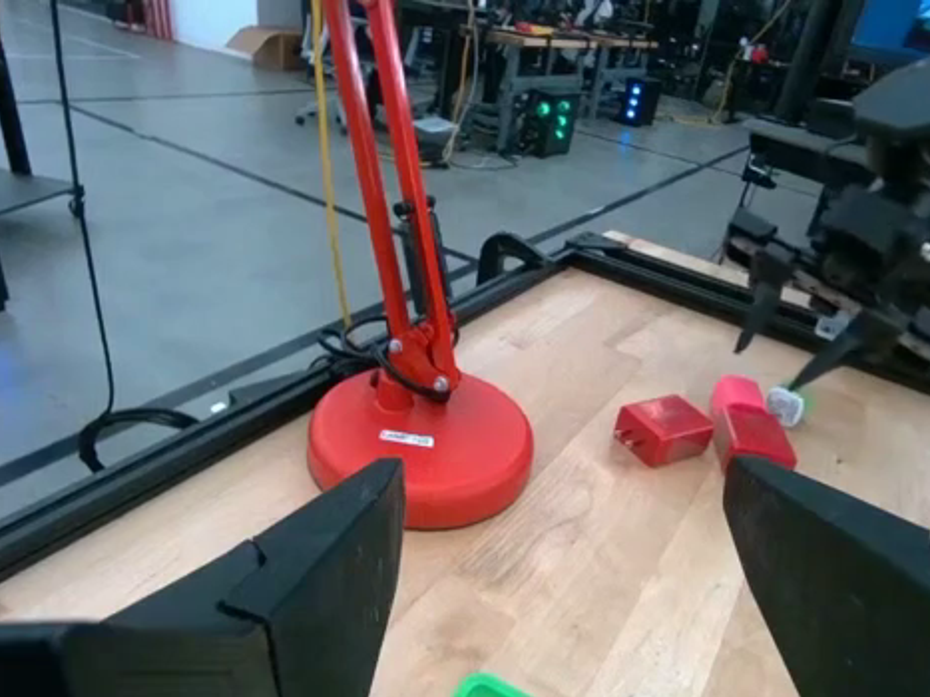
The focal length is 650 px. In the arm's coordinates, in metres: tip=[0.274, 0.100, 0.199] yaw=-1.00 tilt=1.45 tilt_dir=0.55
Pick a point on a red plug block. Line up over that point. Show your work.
Red plug block: pixel (664, 429)
Spot straight below the gripper: below the picture
Offset right in the picture: about 0.130 m
Offset up in the picture: about 0.292 m
Picture right, in the arm's axes = (cos(yaw), sin(yaw)) = (cos(-1.00), sin(-1.00)) = (0.540, -0.841)
Picture up, in the arm's axes = (-sin(yaw), cos(yaw)) = (0.841, 0.540)
Move = offset right * picture right + offset up * picture up = 0.130 * (0.540, -0.841) + 0.292 * (0.841, 0.540) = (0.316, 0.048) m
New position = tip + move = (0.274, 0.100) + (0.316, 0.048) = (0.590, 0.148) m
Distance to move = sqrt(0.316^2 + 0.048^2) = 0.320 m
Lined up before the move (within 0.02 m)? 0.320 >= 0.02, so no
